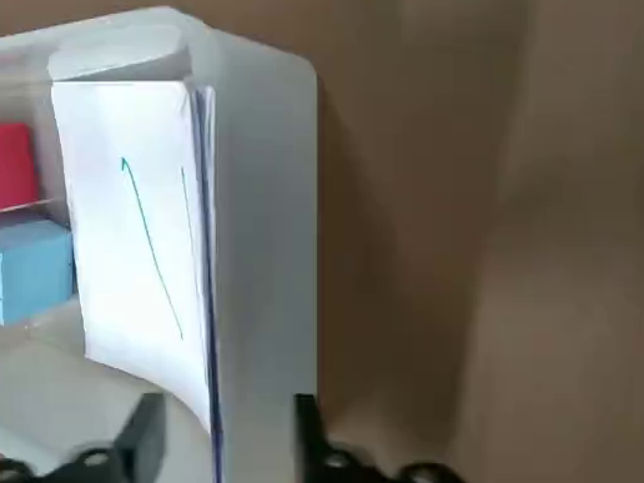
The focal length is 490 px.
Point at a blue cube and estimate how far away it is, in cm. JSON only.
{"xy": [13, 256], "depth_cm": 32.9}
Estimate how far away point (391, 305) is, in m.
0.245
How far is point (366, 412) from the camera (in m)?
0.271
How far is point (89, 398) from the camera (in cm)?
35.6
